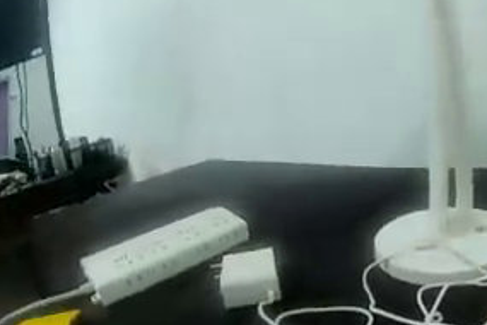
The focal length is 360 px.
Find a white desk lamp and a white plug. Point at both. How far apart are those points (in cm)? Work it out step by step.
White desk lamp: at (441, 52), depth ≈ 29.6 cm
White plug: at (248, 277), depth ≈ 29.9 cm
Difference across the image ≈ 26.3 cm
Depth difference = 29.9 - 29.6 = 0.3 cm
Straight-line distance = sqrt(difference across the image^2 + depth difference^2) = sqrt(26.3^2 + 0.3^2) = 26.3 cm
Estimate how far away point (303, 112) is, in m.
0.81
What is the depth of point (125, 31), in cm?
129.4
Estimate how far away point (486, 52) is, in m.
0.52
